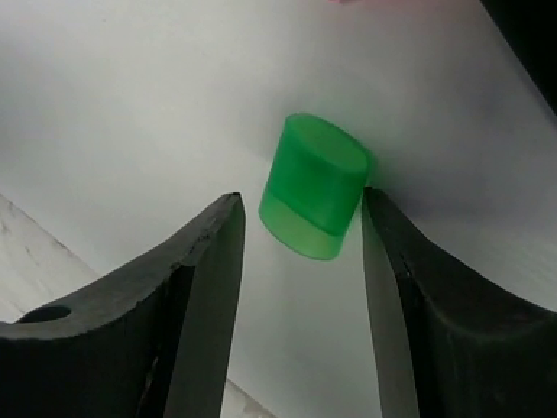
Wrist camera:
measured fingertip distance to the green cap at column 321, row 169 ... 0.6 inches
